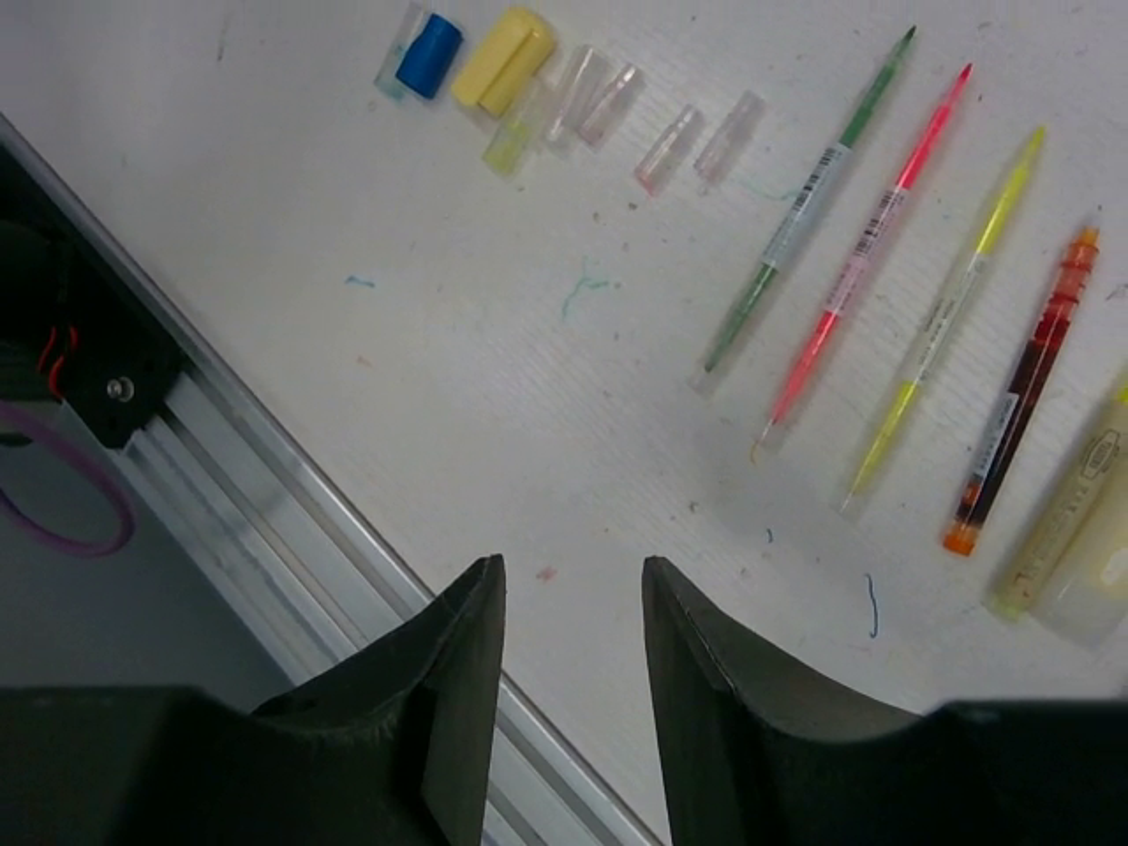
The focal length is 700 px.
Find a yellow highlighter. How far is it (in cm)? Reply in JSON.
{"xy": [964, 277], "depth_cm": 23.4}
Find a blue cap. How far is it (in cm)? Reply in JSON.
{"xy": [429, 57], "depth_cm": 29.1}
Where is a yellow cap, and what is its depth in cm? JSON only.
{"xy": [519, 43], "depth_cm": 27.3}
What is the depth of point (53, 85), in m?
0.383
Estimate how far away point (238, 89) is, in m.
0.339
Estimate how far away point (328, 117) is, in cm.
32.3
